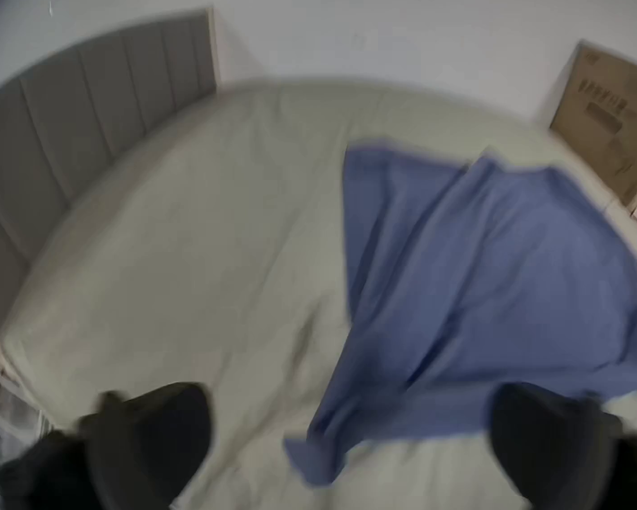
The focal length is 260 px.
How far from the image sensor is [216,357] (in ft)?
0.68

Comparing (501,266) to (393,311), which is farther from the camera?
(501,266)

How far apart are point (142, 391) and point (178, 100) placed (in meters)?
0.87

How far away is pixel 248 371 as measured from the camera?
0.20 meters

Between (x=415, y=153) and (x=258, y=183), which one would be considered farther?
(x=415, y=153)

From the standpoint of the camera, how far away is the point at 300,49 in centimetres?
80.1

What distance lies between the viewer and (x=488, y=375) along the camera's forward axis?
6.33 inches

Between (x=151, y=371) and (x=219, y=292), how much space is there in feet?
0.35

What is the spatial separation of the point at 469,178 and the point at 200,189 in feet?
1.39

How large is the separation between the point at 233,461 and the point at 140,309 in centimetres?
18.7

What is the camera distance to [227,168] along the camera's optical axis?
40.9cm

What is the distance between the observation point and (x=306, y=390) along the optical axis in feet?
0.62

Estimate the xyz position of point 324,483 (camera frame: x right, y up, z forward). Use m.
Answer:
(-0.002, -0.167, 0.137)

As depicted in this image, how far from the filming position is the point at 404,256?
260 mm

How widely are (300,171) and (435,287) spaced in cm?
26.8

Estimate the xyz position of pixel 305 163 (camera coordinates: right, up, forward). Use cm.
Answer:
(-2.3, 14.9, 40.2)

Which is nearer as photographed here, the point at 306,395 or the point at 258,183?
the point at 306,395

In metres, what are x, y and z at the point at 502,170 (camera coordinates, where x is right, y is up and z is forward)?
(0.342, 0.166, 0.382)

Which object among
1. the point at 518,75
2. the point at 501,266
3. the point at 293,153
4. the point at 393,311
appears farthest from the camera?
the point at 518,75

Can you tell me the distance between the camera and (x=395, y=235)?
0.921 feet

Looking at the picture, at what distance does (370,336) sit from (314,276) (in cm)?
8.6

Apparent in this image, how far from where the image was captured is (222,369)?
0.20 meters

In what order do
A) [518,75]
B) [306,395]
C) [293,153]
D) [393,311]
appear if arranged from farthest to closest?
[518,75], [293,153], [393,311], [306,395]
